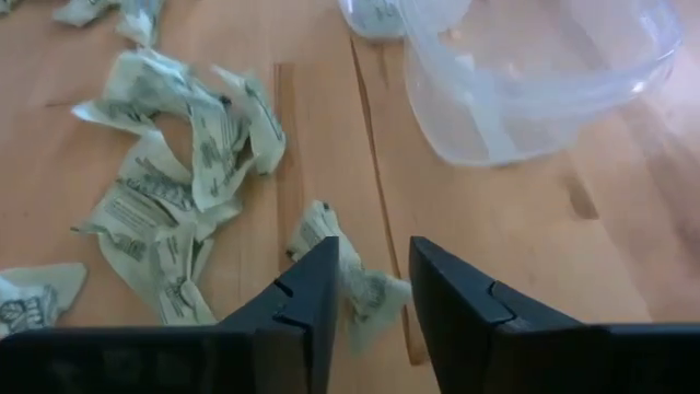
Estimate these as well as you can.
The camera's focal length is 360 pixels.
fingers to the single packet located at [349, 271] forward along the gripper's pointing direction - 0.018 m
